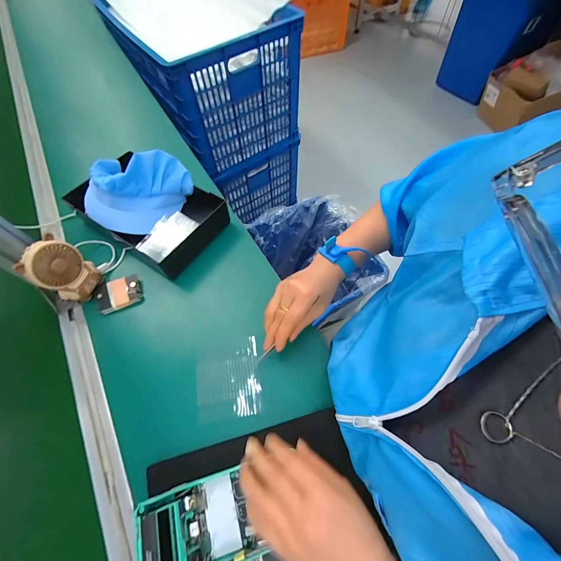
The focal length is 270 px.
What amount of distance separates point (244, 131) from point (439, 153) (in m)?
0.94

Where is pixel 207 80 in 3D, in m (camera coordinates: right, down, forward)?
(-0.231, -0.636, 0.855)

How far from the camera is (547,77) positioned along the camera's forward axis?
1.62 m

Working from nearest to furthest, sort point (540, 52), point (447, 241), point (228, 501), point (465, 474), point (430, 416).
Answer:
point (465, 474)
point (430, 416)
point (447, 241)
point (228, 501)
point (540, 52)

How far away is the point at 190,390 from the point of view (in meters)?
0.39

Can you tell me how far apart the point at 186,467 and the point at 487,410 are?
337 millimetres

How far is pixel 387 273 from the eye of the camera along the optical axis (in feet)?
2.12

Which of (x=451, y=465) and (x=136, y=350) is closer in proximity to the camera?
(x=451, y=465)

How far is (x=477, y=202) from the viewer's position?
0.716 feet

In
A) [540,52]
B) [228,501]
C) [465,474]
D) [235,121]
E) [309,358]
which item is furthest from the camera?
[540,52]

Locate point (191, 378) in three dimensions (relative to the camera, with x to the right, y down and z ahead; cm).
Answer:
(-13.2, 14.5, 39.8)

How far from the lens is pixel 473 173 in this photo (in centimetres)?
23.6

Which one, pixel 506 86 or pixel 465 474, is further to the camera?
pixel 506 86

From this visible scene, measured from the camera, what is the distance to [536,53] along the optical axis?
5.550 feet

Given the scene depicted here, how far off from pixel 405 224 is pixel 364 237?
0.198 feet

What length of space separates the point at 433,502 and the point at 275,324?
235 millimetres

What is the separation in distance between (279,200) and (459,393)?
143.7cm

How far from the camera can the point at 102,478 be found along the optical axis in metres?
0.34

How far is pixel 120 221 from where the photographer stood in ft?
1.60

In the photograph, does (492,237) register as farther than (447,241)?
No

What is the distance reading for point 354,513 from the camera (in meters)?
0.25

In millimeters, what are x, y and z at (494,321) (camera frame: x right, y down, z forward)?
(136, 26, 171)

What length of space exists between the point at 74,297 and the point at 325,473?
1.429 ft
